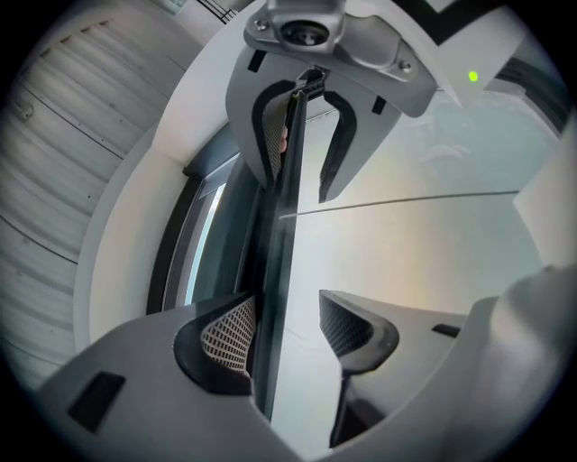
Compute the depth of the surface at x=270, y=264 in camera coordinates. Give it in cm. 9.9 centimetres
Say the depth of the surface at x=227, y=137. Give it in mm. 443 millimetres
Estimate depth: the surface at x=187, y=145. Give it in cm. 51.4 centimetres
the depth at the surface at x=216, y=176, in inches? 24.6 inches
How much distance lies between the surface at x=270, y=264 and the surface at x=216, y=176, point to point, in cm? 70.1 centimetres
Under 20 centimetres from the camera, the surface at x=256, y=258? yes
